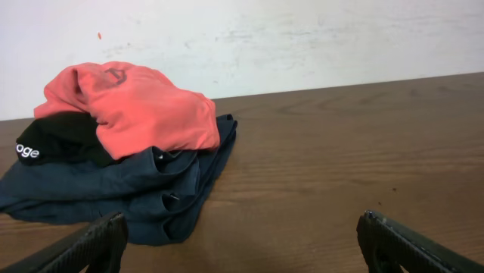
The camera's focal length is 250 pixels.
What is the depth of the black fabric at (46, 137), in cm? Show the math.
Physical span ≈ 9.3 cm
Edge pixels: (18, 137), (98, 139)
Span in the image = √((98 − 18)² + (139 − 137)²) = 80 px
Depth = focal length × physical span ÷ span in the image = 250 × 9.3 ÷ 80 = 29.1 cm
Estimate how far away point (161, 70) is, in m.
0.56
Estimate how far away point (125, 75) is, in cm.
35.7
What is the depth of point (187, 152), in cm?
33.1
